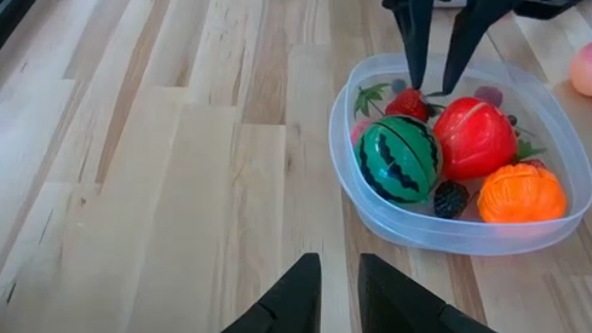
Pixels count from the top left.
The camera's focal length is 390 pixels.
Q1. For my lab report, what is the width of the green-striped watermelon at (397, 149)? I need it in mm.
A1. about 55 mm

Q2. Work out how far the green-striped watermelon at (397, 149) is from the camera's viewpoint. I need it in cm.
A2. about 24.0 cm

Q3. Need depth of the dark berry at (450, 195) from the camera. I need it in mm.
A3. about 266 mm

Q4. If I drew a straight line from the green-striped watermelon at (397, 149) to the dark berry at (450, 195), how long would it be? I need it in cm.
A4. about 5.7 cm

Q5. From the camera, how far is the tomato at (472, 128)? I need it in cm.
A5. about 25.5 cm

